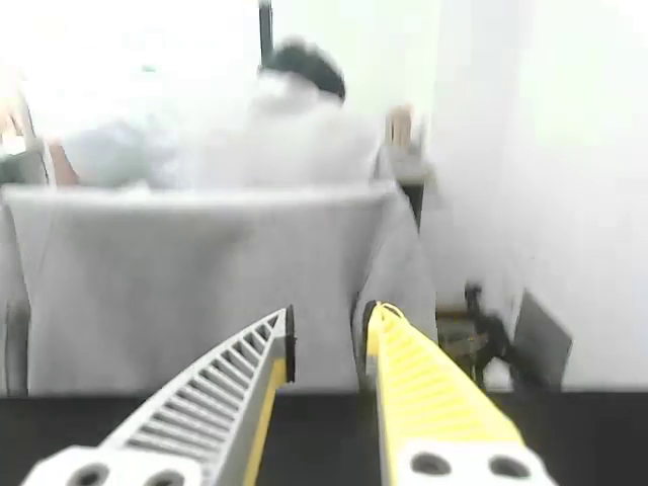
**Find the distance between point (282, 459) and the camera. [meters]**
Estimated at 0.477m.

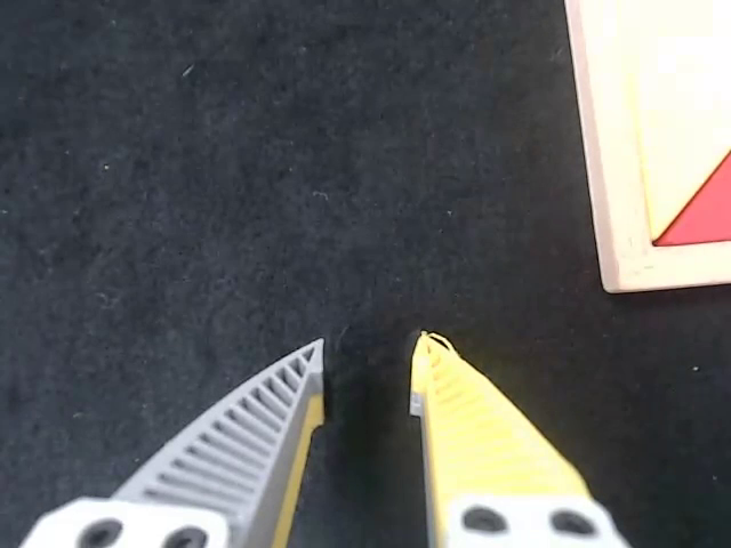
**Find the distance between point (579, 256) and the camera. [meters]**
Estimated at 0.134m.

